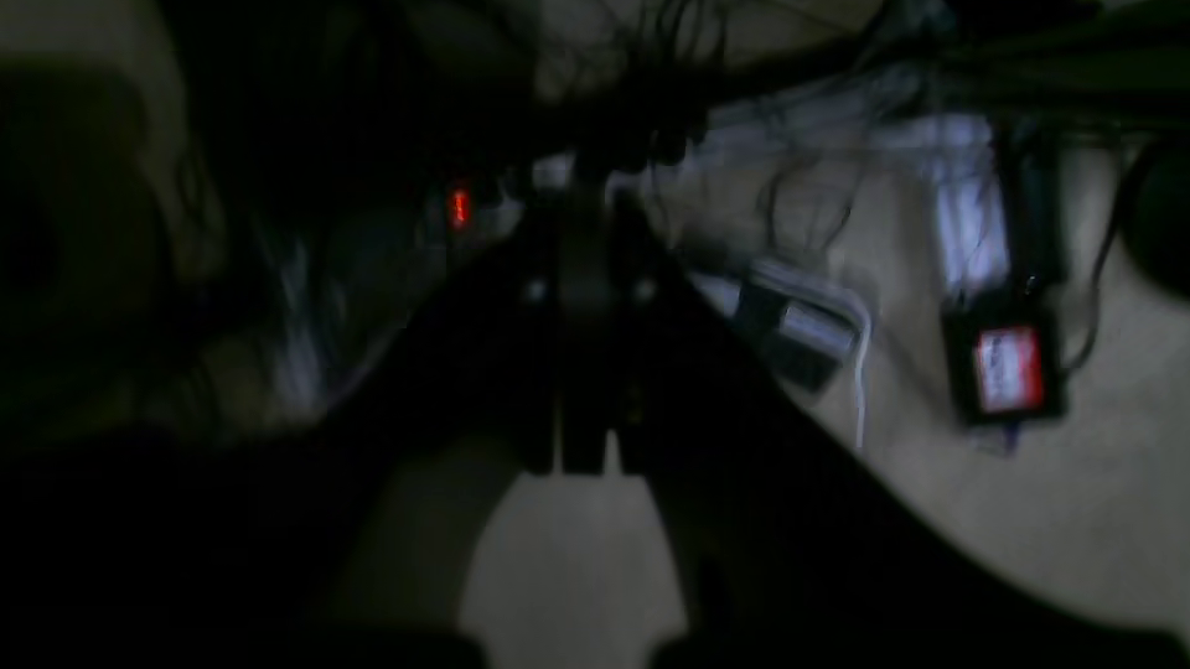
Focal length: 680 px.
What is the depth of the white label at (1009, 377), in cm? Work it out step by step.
True size ~ 8.5 cm
Edge pixels: (1004, 330), (1013, 410)
Size in the image = sqrt((1013 - 1004)**2 + (410 - 330)**2) = 81 px
Distance = focal length * true size / size in the image = 680 * 8.5 / 81 = 71.4 cm
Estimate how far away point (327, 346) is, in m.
0.90
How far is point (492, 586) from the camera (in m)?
0.96
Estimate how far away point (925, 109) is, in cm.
67.3
